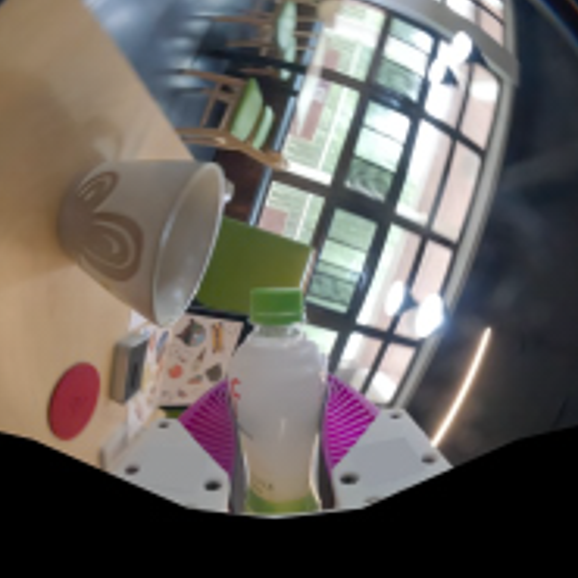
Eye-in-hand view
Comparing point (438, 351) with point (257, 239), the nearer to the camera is point (257, 239).
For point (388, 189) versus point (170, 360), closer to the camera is point (170, 360).
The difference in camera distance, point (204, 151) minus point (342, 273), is -2.8 ft.
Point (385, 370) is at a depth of 10.7 ft.
